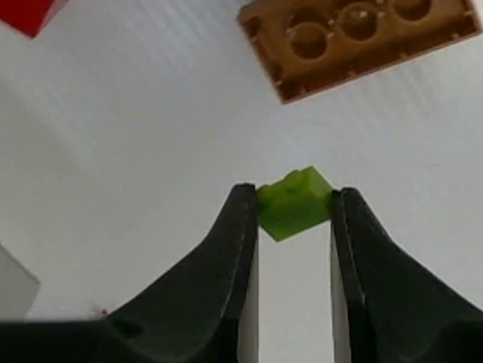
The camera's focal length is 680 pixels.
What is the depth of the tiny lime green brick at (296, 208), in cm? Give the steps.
Real span ~ 1.2 cm
Opposite edges: (283, 177), (306, 229)
Span in the image = sqrt((306 - 283)**2 + (229 - 177)**2) = 57 px
Distance from the camera = focal length * real span / span in the image = 680 * 1.2 / 57 = 14.3 cm
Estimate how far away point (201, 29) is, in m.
0.21
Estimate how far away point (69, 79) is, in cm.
22.2
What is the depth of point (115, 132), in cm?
23.2
